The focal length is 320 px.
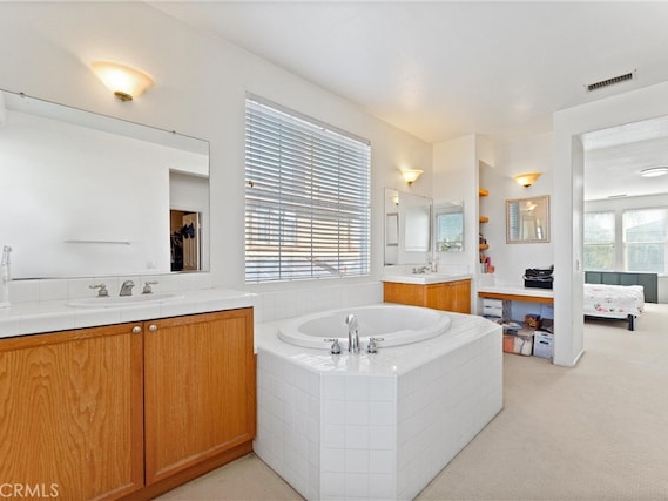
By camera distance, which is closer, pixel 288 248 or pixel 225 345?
pixel 225 345

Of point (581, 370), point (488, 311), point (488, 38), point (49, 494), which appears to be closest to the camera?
point (49, 494)

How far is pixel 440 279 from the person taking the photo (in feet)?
11.3

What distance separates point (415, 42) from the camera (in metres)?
2.24

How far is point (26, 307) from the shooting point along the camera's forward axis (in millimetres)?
1396

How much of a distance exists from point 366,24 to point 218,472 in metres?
2.77

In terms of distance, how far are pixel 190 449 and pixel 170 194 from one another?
4.74 feet

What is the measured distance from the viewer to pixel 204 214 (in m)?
2.17

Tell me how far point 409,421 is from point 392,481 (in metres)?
0.25

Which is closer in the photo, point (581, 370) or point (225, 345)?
point (225, 345)

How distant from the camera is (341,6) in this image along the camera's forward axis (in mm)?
1924

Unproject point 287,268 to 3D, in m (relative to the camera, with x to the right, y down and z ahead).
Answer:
(-0.39, 0.15, 2.68)

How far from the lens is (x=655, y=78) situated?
2.61 meters

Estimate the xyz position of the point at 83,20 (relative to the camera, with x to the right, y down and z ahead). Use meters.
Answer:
(-1.33, -1.23, 1.74)

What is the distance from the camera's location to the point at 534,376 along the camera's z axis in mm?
2960

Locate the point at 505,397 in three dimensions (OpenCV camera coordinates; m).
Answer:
(1.36, 1.16, 2.52)

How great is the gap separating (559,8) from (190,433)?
123 inches

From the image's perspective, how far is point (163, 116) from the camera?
2021mm

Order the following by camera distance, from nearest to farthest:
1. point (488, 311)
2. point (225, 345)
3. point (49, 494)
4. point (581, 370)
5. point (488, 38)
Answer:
point (49, 494) < point (225, 345) < point (488, 38) < point (581, 370) < point (488, 311)

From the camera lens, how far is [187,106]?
212 cm

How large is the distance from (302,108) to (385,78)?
75 centimetres

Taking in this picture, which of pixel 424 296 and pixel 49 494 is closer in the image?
pixel 49 494

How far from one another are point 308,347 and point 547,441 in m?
1.57
